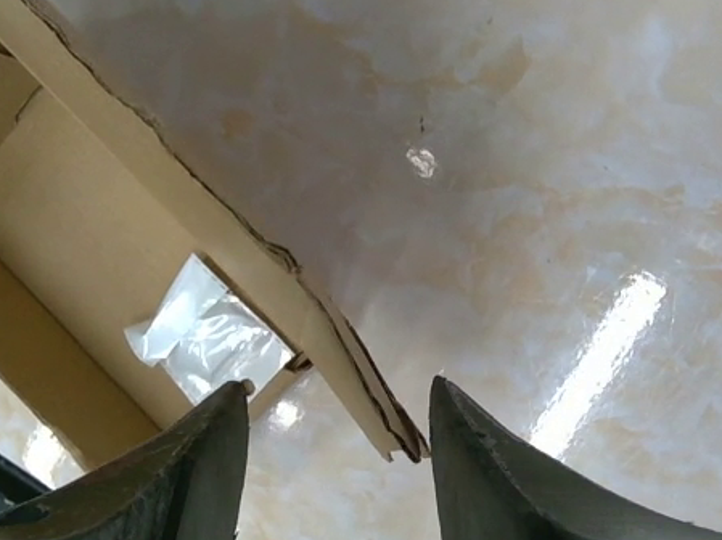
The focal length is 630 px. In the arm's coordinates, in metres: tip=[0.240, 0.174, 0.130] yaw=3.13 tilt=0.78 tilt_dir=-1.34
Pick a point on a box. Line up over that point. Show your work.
Box: pixel (24, 198)
Spot straight below the gripper: (407, 323)
Offset right in the image ≈ -0.183 m
Offset up in the image ≈ 0.052 m
Image right, in the arm's axes = (cos(yaw), sin(yaw)) = (cos(3.13), sin(3.13)) = (-1.000, 0.012)
Image up, in the arm's axes = (-sin(yaw), cos(yaw)) = (-0.012, -1.000)
Move = offset right * image right + offset up * image up = -0.183 * (-1.000, 0.012) + 0.052 * (-0.012, -1.000) = (0.182, -0.054) m
Goal = tip + move = (0.240, 0.174) + (0.182, -0.054) = (0.422, 0.120) m
Length of the move = sqrt(0.182^2 + (-0.054)^2) = 0.190 m
Lined up already (within 0.02 m)? 0.190 >= 0.02, so no
